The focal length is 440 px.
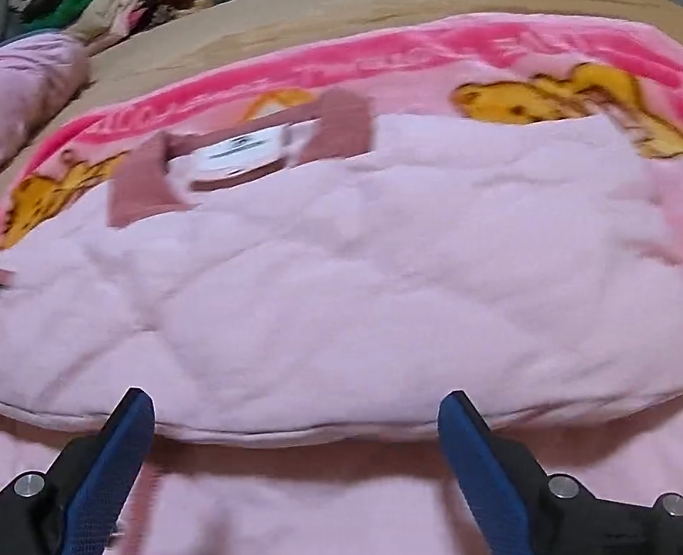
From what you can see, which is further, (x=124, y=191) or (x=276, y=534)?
(x=124, y=191)

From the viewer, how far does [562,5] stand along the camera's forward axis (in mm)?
561

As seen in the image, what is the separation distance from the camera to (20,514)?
0.055m

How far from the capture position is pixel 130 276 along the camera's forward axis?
7.72 inches

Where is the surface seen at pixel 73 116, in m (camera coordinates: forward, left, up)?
(0.805, 0.600, 0.375)

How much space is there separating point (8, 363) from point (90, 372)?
5.8cm

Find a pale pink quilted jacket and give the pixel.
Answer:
(371, 272)

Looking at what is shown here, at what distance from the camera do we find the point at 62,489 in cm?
6.6

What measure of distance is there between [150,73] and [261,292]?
0.881 m

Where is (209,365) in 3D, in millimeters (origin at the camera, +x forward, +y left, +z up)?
(159, 50, -34)

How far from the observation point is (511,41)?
433 mm

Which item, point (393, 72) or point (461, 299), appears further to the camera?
point (393, 72)

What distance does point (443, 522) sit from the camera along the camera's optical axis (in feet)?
0.421

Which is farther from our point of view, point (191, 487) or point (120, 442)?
point (191, 487)

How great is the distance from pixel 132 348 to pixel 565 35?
545 mm

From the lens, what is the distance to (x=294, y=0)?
0.973 metres

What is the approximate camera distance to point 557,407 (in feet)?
0.408

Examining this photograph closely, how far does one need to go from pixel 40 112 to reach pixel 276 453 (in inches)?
41.90
